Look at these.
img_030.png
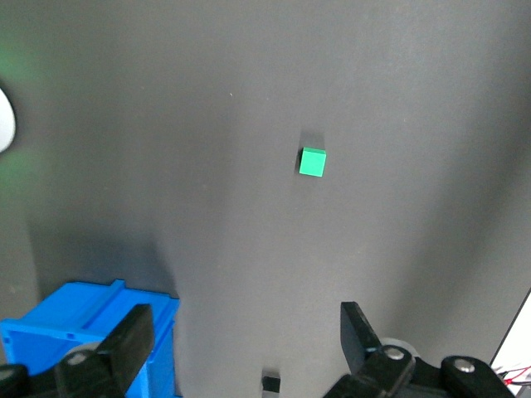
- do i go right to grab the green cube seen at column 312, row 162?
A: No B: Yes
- B
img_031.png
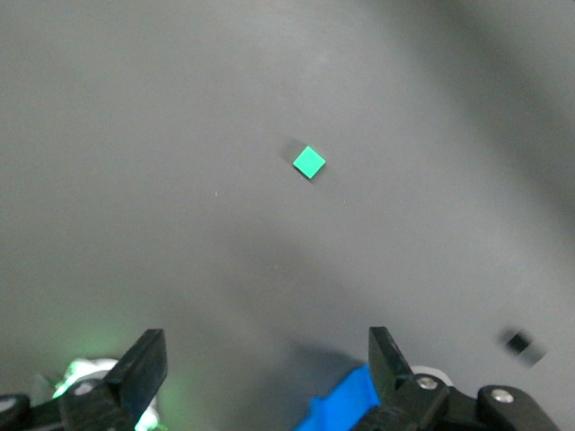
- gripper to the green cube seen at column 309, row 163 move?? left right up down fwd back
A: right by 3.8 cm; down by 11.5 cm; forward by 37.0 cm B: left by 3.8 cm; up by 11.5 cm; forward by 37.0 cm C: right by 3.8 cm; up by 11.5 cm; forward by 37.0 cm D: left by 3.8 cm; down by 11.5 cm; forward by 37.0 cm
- C
